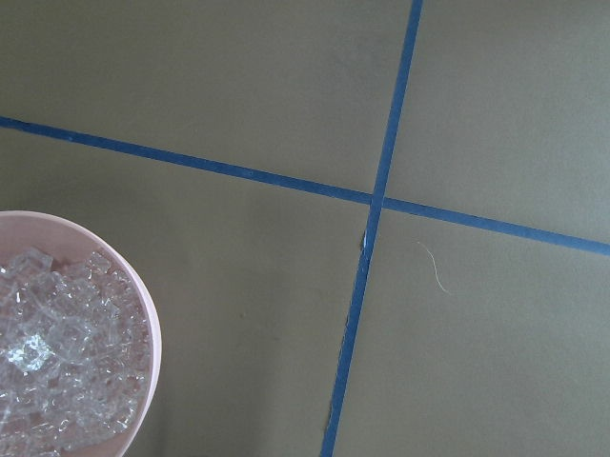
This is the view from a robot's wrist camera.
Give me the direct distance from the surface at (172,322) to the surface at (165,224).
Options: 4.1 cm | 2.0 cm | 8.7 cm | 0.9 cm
8.7 cm

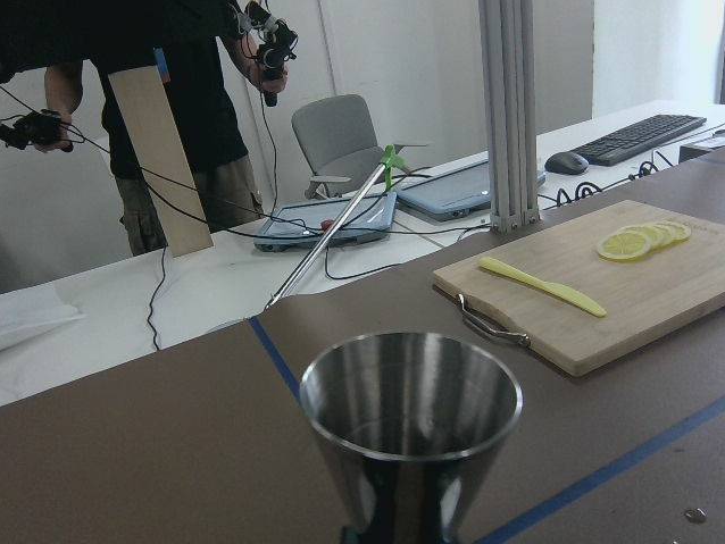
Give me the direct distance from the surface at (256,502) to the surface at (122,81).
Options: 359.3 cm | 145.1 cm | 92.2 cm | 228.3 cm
92.2 cm

